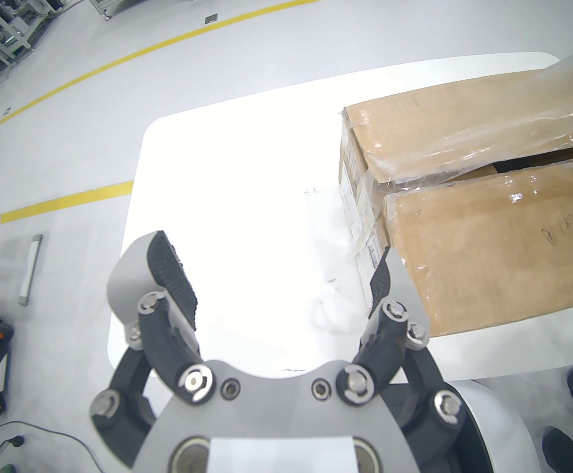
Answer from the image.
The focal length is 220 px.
How far off is the point at (293, 352) from whoever took this picture?

32.8cm

In this image, is the point at (140, 261) over 4cm away from the camera?

yes

From the camera, how far is the point at (98, 144)?

150.9cm

Where along the depth axis is the point at (487, 70), counting from the camera?

39.1cm

What distance is the point at (53, 187) from the camera at?

148.6cm

Between the point at (376, 199) and the point at (97, 100), which is at greater depth?

the point at (97, 100)

The point at (293, 352) to the point at (140, 261), how far?

30.1cm

